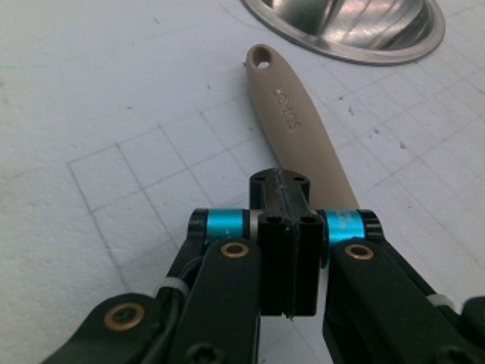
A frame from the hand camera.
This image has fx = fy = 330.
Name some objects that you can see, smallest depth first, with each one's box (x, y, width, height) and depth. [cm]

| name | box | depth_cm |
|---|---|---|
| beige plastic handle utensil | [246, 44, 113, 165] | 13.8 |
| shiny metal bowl | [242, 0, 204, 65] | 20.3 |

